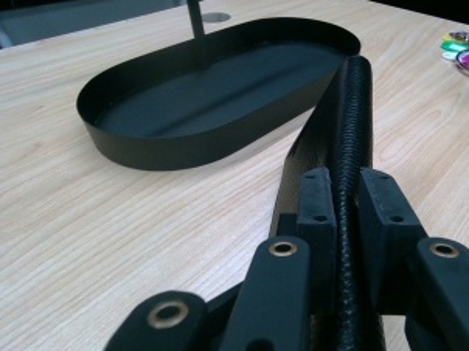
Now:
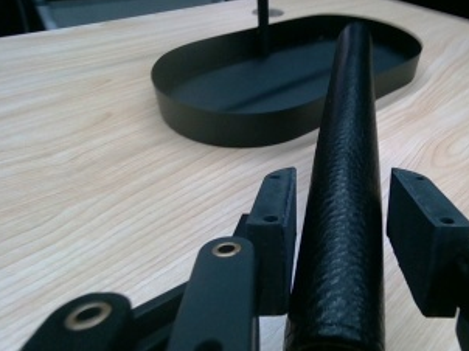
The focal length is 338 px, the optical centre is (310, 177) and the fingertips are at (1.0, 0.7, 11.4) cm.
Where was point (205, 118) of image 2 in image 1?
[132, 145]
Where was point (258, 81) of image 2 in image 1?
[197, 95]
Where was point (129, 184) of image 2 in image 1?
[55, 219]
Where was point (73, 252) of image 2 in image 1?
out of view
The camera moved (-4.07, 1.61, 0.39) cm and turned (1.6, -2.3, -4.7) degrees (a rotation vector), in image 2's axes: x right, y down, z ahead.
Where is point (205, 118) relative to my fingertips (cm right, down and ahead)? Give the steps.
In image 1: (132, 145)
Lens distortion: small
With the camera's turn undone = (132, 145) rotated by (-1.6, 2.3, 4.7) degrees = (152, 141)
Shift in x = 152 − 205 = -53 px
Pixels from centre = 152 − 310 = -158 px
Depth = (focal length × move right − pixels from centre × move ahead) ÷ shift = (338 × (-4.07) − (-158) × 0.39) ÷ (-53) = (-1375.66 − (-61.62)) ÷ (-53) = -1314.04 ÷ (-53) = 24.8 cm
Right of the camera = (x − centre x) × depth ÷ focal length = (205 − 310) × 24.8 ÷ 338 = -7.7 cm
Down from the camera = (y − centre y) × depth ÷ focal length = (118 − 177) × 24.8 ÷ 338 = -4.3 cm
Offset = (right, down, depth) − fingertips = (-7.7, -4.3, 24.8) − (1.0, 0.7, 11.4) = (-8.7, -5.0, 13.4) cm
Is that point where the fingertips would close? no
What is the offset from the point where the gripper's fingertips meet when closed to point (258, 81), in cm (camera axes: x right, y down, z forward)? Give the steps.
In image 1: (197, 95)
Lens distortion: small
With the camera's turn undone = (197, 95) rotated by (-1.6, 2.3, 4.7) degrees = (219, 98)
Shift in x = 219 − 258 = -39 px
Pixels from centre = 219 − 310 = -91 px
Depth = (focal length × move right − pixels from centre × move ahead) ÷ shift = (338 × (-4.07) − (-91) × 0.39) ÷ (-39) = (-1375.66 − (-35.49)) ÷ (-39) = -1340.17 ÷ (-39) = 34.4 cm
Right of the camera = (x − centre x) × depth ÷ focal length = (258 − 310) × 34.4 ÷ 338 = -5.3 cm
Down from the camera = (y − centre y) × depth ÷ focal length = (81 − 177) × 34.4 ÷ 338 = -9.8 cm
Offset = (right, down, depth) − fingertips = (-5.3, -9.8, 34.4) − (1.0, 0.7, 11.4) = (-6.3, -10.5, 23.0) cm
Is that point where the fingertips would close? no
